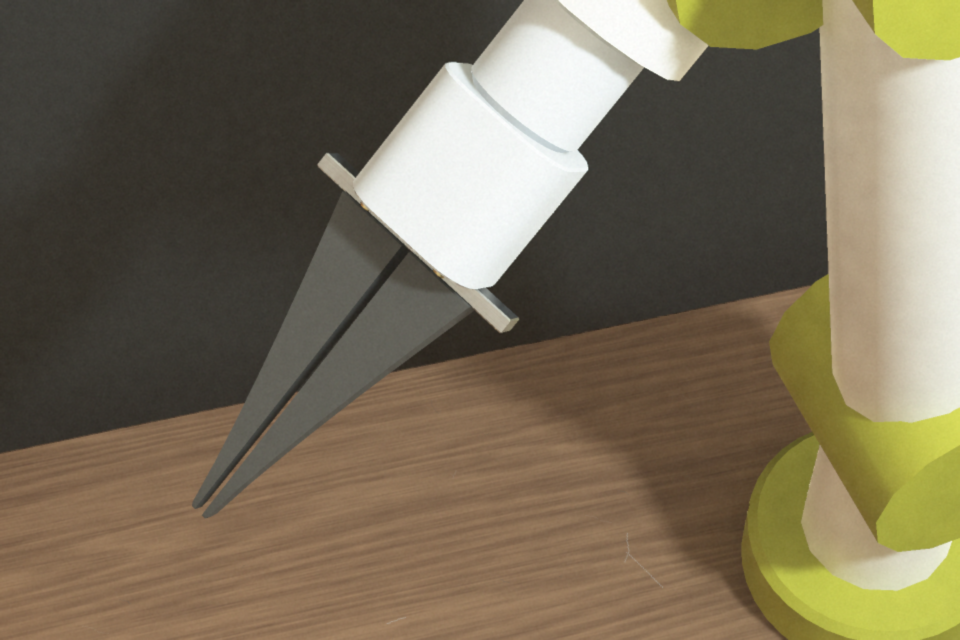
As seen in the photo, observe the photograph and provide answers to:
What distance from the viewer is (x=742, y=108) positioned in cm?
119.2

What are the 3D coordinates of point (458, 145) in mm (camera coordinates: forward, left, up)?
(796, 7, 57)

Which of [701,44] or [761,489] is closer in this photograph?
[701,44]

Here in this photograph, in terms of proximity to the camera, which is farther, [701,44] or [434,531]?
[434,531]

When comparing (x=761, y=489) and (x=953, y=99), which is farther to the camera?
(x=761, y=489)

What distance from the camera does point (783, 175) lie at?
1248mm

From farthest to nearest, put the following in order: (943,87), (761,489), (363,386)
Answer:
(761,489) > (363,386) > (943,87)

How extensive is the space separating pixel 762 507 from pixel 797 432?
3.02 inches

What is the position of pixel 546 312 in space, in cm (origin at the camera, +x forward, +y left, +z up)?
(129.3, -3.6, 0.4)

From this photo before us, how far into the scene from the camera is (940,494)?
0.988 metres

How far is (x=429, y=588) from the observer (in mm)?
1124

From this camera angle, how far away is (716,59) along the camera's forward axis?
115.6 cm

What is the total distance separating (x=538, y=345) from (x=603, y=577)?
0.134 m

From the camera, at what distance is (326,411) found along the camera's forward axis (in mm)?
838

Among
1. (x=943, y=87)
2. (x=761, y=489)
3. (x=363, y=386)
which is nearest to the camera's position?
(x=943, y=87)

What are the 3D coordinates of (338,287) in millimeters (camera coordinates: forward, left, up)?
(832, 49, 11)

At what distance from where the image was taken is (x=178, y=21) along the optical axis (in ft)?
3.406

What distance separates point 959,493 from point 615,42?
315mm

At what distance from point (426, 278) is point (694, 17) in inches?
5.17

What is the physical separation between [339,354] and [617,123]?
0.376 meters

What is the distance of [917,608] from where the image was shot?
3.554ft

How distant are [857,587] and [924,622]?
3.3 cm

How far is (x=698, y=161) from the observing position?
1.218m
